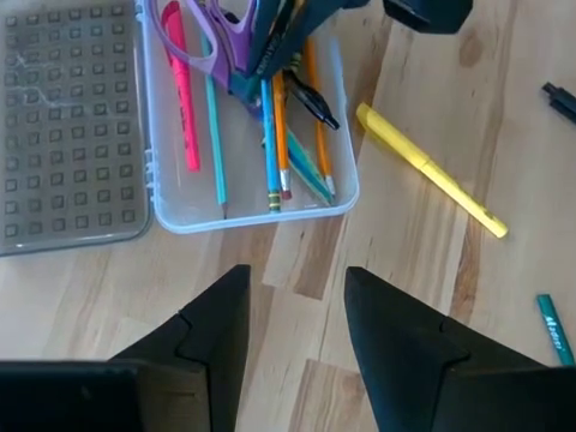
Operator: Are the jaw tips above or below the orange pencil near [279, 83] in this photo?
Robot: below
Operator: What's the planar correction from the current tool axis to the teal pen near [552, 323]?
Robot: 18.2cm right, 10.0cm down
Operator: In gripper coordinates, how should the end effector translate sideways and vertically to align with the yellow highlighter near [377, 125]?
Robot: 6.8cm right, 2.3cm up
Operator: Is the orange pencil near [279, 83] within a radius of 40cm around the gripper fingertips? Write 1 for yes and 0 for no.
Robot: 1
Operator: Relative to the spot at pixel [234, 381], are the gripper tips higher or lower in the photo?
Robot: higher
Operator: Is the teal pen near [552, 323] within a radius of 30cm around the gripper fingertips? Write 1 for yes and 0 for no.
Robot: 1
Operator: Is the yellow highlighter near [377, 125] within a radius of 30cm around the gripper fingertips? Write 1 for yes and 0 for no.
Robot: 1
